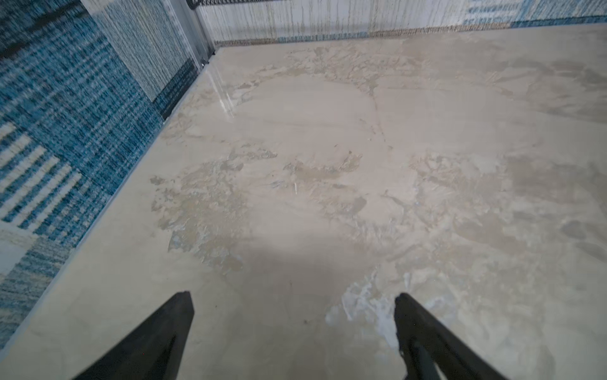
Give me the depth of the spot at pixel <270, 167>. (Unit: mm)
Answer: 211 mm
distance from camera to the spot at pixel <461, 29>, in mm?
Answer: 312 mm
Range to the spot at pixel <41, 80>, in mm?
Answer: 211 mm
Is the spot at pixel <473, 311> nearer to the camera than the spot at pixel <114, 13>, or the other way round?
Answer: The spot at pixel <473, 311>
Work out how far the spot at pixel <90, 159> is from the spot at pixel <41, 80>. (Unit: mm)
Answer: 83 mm
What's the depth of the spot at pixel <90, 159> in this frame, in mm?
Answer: 259 mm
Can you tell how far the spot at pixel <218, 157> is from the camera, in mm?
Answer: 229 mm
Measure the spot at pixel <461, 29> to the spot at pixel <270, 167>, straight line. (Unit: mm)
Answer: 351 mm
